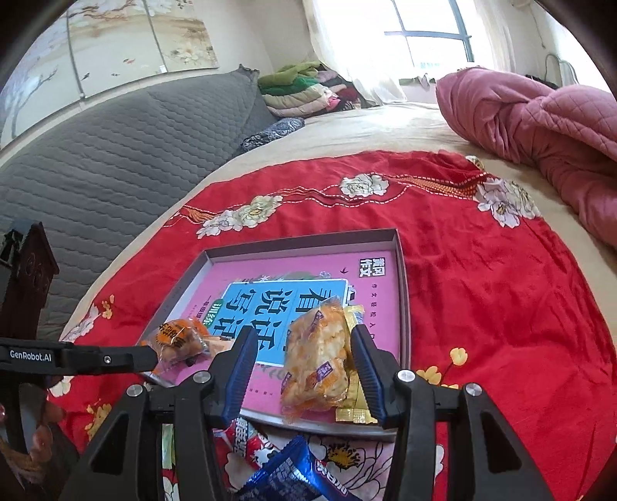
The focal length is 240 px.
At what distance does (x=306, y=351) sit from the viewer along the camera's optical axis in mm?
165

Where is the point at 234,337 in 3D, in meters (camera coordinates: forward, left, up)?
(0.246, 0.079, -0.075)

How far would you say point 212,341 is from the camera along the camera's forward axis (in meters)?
0.214

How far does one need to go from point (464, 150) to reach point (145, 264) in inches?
34.07

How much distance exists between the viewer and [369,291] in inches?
9.64

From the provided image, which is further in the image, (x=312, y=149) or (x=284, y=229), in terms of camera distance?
(x=312, y=149)

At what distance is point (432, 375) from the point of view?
15.7 centimetres

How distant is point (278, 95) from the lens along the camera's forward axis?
1.456m

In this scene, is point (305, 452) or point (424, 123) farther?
point (424, 123)

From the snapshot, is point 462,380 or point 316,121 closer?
point 462,380

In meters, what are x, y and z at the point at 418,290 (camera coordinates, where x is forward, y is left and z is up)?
(0.224, -0.116, -0.022)

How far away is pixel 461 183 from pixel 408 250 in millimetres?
200

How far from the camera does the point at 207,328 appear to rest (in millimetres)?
268

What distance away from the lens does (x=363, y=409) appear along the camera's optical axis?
0.141 m

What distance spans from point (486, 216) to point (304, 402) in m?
0.335

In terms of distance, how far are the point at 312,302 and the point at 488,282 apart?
7.77 inches

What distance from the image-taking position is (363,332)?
10.9 centimetres
